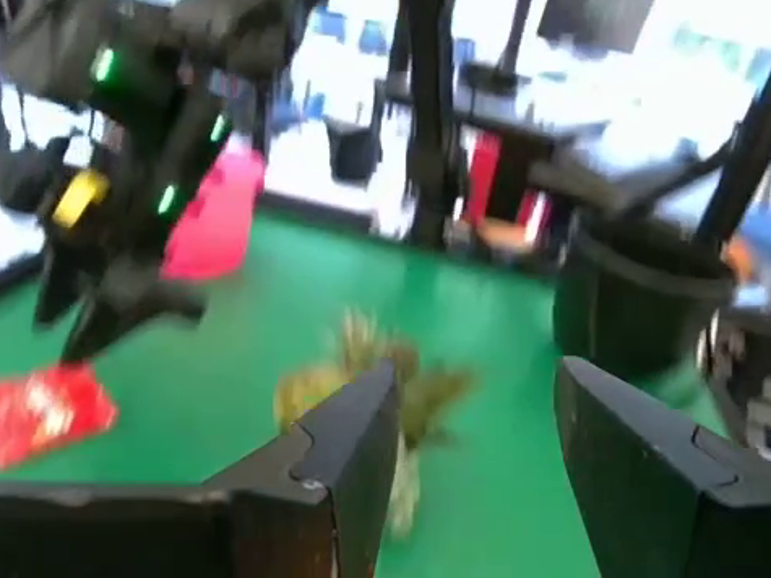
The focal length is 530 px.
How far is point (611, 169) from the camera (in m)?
1.01
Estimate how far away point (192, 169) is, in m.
0.34
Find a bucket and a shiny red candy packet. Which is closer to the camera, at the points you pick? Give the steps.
Bucket: at (643, 288), depth: about 47.8 cm
Shiny red candy packet: at (47, 408), depth: about 38.8 cm
Comparison: 38.8 < 47.8
Closer to the camera: shiny red candy packet
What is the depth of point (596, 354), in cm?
53.2
